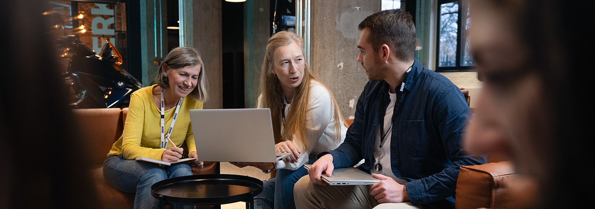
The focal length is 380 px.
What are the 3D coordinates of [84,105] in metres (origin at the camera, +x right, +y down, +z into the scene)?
(-0.11, 0.00, 0.20)

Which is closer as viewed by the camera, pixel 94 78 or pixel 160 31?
pixel 94 78

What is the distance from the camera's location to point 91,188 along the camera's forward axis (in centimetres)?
20

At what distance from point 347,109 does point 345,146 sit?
226 cm

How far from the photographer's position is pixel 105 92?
3621 millimetres

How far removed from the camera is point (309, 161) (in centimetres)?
216

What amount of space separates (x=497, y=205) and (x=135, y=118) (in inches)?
74.9

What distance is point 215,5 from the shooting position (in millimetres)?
6828

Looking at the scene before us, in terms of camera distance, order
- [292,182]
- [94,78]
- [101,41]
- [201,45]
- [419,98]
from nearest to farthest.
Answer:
[94,78] < [419,98] < [292,182] < [101,41] < [201,45]

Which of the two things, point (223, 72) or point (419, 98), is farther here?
point (223, 72)

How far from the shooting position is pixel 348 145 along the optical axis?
6.27ft

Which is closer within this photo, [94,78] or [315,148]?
[94,78]

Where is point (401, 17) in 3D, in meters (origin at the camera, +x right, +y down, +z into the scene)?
(0.46, -0.38, 1.67)

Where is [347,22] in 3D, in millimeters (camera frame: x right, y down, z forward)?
(523, -864, 3988)

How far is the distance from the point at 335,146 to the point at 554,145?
2019 millimetres

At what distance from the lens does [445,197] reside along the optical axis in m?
1.41

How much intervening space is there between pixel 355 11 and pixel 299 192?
267cm

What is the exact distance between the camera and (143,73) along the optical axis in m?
5.59

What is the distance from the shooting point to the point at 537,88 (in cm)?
21

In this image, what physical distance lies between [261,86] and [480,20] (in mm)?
2274

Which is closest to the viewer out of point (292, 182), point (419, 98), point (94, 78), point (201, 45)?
point (94, 78)

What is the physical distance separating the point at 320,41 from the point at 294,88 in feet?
5.72

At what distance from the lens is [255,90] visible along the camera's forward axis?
22.7 feet
